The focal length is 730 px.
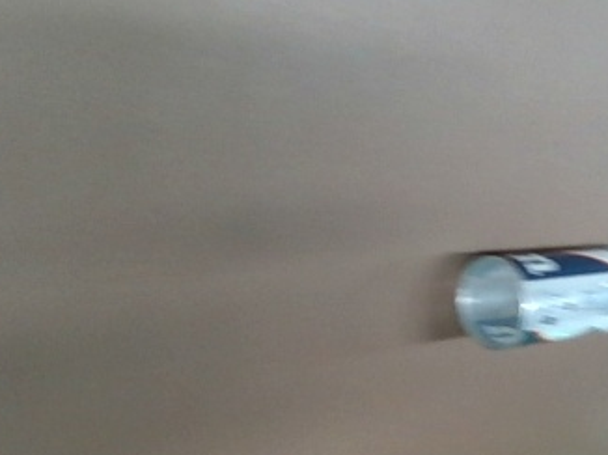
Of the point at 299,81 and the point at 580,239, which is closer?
the point at 299,81

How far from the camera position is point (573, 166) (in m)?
0.61

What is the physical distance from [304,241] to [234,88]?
113 millimetres

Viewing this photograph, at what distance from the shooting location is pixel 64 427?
459 millimetres

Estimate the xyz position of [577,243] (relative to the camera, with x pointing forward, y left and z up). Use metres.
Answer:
(0.641, -0.252, -0.013)

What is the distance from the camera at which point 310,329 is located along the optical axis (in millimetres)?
526

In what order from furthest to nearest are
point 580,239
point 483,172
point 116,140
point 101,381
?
point 580,239, point 483,172, point 101,381, point 116,140

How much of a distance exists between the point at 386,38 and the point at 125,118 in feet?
0.58

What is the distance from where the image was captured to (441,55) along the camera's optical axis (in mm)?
516

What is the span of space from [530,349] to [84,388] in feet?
1.29

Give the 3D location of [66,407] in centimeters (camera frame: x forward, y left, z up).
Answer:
(45.7, 14.2, -11.0)

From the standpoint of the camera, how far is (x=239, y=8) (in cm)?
44.3

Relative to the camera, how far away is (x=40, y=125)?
41.1 centimetres

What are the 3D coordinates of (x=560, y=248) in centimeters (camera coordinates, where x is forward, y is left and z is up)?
(63.3, -23.2, -1.8)

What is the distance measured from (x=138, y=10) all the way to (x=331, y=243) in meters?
0.19

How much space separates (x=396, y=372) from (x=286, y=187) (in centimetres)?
18.8

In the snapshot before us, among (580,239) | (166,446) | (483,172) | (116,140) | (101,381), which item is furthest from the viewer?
(580,239)

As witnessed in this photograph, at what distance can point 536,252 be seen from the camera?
0.62 m

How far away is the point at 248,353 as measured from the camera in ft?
1.66

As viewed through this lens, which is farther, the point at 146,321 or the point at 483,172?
the point at 483,172

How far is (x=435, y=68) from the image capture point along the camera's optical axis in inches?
20.34

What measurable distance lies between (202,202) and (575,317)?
309 millimetres

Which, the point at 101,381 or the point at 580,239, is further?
the point at 580,239
